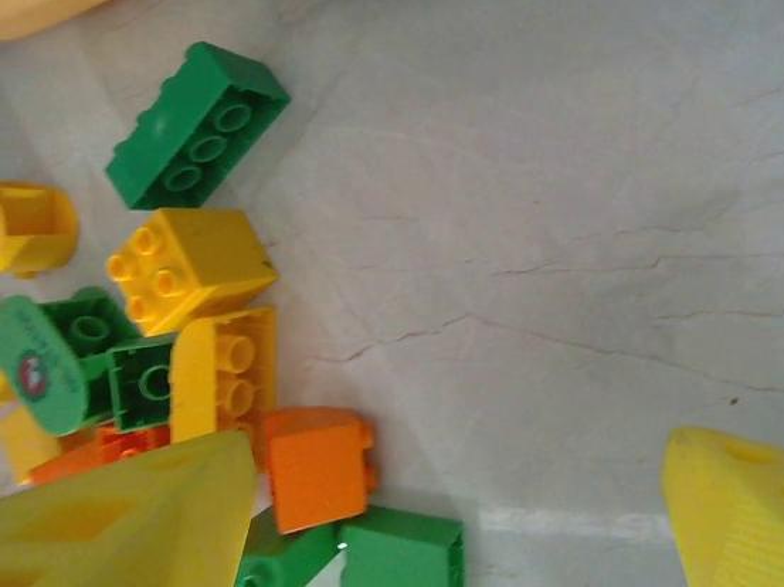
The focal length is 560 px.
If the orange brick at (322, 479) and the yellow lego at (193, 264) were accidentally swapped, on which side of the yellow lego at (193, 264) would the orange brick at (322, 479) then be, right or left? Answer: left
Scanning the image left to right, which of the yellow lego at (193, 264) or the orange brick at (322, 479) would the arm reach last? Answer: the orange brick
